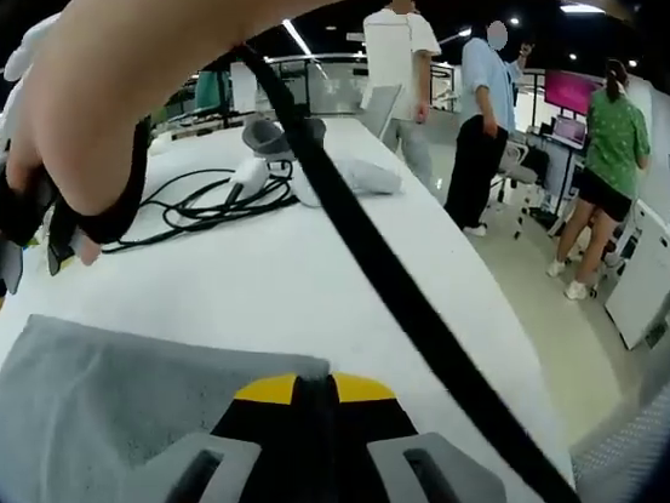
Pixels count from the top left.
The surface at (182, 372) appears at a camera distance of 12.0 cm.
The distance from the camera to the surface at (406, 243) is 23.3 cm.
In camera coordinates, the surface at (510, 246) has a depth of 158.6 cm.
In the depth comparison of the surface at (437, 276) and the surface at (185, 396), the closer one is the surface at (185, 396).
